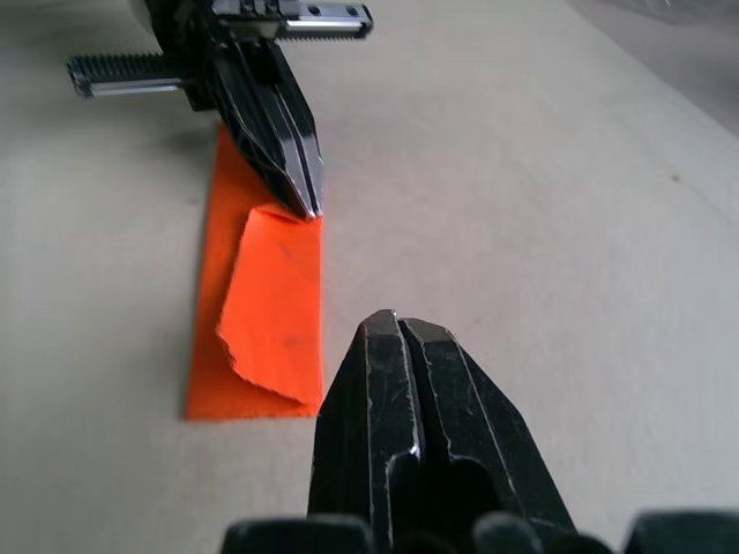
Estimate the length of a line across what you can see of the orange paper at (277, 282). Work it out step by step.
True span ≈ 4.3 cm
Endpoints: (201, 274), (320, 287)
Span in pixels = √((320 - 201)² + (287 - 274)²) = 120 px
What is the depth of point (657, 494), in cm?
13.0
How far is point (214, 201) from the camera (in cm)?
18.4
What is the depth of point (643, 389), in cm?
15.0
